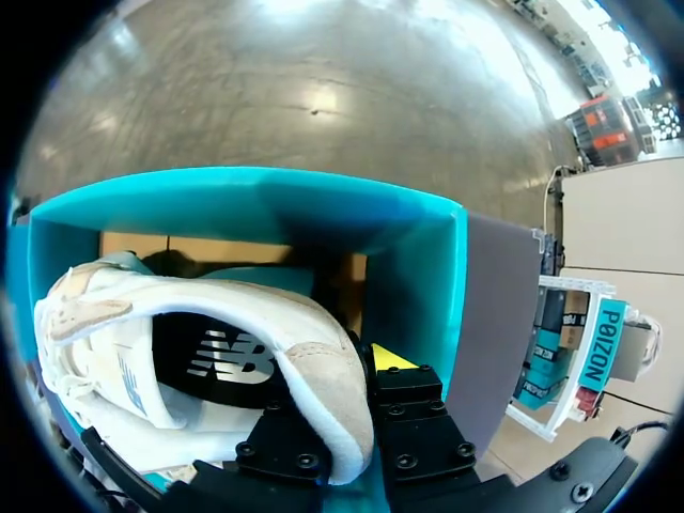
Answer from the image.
Find out if the heel collar at (322, 386) is farther than 9 centimetres from the camera
Write 1 for yes and 0 for no.
=> 0
Find out if the spot at (422, 374) is farther than 10 centimetres from the camera
Write 1 for yes and 0 for no.
=> 0
Find out if the spot at (269, 343) is farther than 4 centimetres from the camera
Write 1 for yes and 0 for no.
=> 1
Find out if the spot at (419, 214) is farther than 5 centimetres from the camera
Write 1 for yes and 0 for no.
=> 1
